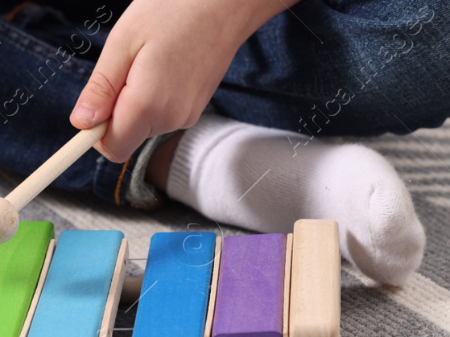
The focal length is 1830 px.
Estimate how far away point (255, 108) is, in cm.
90.6
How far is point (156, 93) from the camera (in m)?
0.779
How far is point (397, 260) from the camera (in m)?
0.812
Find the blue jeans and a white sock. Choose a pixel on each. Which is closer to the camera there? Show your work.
Blue jeans: at (50, 6), depth ≈ 98.0 cm
White sock: at (299, 191), depth ≈ 84.7 cm
Depths: 84.7 < 98.0
Closer: white sock
